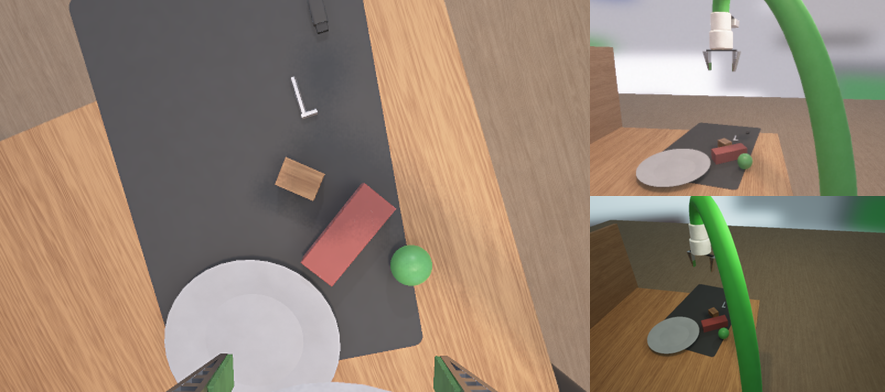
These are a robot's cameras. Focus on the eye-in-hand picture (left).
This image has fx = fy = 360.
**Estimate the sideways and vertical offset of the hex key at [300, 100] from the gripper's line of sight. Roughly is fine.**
left 4cm and up 18cm

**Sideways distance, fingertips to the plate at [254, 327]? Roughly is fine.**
left 11cm

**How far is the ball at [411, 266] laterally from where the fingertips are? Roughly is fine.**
right 9cm

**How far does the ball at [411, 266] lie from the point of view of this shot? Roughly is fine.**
around 43cm

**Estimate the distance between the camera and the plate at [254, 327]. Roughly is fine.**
around 50cm

